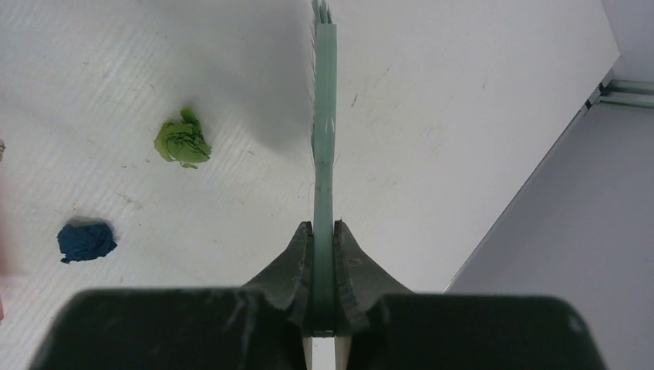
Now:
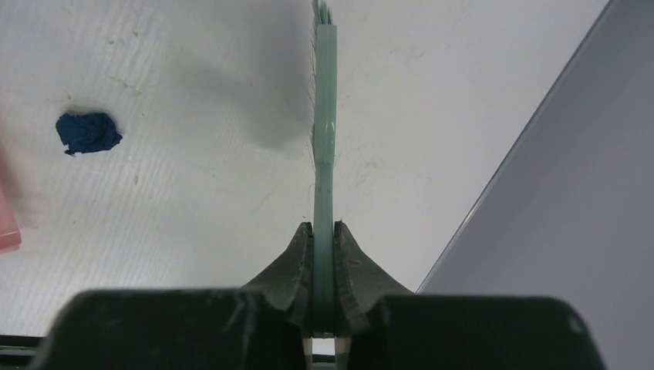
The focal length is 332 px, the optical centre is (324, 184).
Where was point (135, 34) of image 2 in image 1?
[147, 162]
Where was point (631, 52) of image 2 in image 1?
[569, 191]
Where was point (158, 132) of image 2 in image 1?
[151, 240]
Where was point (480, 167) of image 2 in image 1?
[441, 274]
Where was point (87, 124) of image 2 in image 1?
[87, 236]
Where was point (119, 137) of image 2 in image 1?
[115, 245]
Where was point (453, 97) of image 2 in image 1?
[420, 217]
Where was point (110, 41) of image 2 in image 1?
[124, 166]
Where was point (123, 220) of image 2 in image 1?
hidden
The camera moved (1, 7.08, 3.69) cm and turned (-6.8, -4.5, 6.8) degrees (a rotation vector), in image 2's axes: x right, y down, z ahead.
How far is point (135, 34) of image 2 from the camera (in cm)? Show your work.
Match in image 1: (147, 162)
Lens distortion: small
With the camera's turn undone = (147, 162) rotated by (6.8, 4.5, -6.8) degrees = (174, 143)
Disparity in y = 143 − 34 = 109 px
Pixels from centre = 143 − 184 = -41 px
Depth = (focal length × move down − pixels from centre × move ahead) ÷ disparity = (332 × 7.08 − (-41) × 3.69) ÷ 109 = (2350.56 − (-151.29)) ÷ 109 = 2501.85 ÷ 109 = 23.0 cm
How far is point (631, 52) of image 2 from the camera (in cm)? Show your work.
Match in image 1: (569, 191)
Lens distortion: small
With the camera's turn undone = (569, 191) rotated by (6.8, 4.5, -6.8) degrees = (611, 118)
Disparity in y = 118 − 52 = 66 px
Pixels from centre = 118 − 184 = -66 px
Depth = (focal length × move down − pixels from centre × move ahead) ÷ disparity = (332 × 7.08 − (-66) × 3.69) ÷ 66 = (2350.56 − (-243.54)) ÷ 66 = 2594.1 ÷ 66 = 39.3 cm
